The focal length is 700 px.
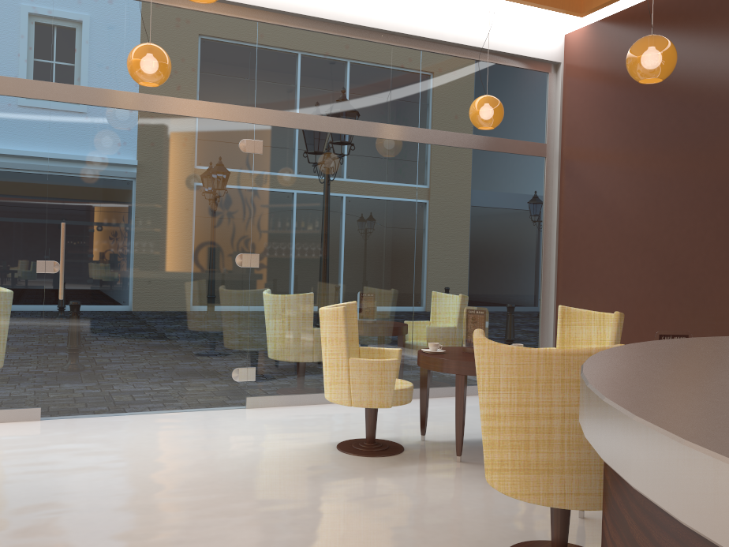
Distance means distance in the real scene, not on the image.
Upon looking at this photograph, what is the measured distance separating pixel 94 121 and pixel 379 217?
8.62 ft

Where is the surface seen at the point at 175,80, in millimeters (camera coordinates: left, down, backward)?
(1582, -1618, -5834)

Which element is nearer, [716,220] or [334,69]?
[716,220]

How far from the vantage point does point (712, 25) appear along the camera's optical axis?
18.7 feet

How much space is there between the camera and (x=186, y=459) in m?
4.53

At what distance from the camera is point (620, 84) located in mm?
6660

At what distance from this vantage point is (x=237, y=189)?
6.07m

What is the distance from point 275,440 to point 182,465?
84 cm

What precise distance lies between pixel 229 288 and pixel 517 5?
3909mm

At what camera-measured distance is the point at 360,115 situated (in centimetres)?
654

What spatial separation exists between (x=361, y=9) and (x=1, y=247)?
370 cm

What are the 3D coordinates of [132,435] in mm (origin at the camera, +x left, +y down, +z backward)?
(1694, 1179, -5111)

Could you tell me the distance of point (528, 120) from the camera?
7.34m

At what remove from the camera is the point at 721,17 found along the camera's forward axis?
563cm

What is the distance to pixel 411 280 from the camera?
681 cm

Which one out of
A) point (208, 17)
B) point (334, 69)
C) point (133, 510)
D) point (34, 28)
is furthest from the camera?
point (334, 69)

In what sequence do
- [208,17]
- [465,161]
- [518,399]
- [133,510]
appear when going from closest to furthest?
[518,399], [133,510], [208,17], [465,161]

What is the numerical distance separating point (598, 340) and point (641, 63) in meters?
2.15

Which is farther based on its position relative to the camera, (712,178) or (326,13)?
(326,13)

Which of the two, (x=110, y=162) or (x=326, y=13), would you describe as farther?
(x=326, y=13)

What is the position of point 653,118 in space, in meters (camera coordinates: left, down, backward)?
(-2.60, -1.40, -6.28)

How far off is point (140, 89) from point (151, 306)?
179cm

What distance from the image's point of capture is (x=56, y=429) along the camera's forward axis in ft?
17.1
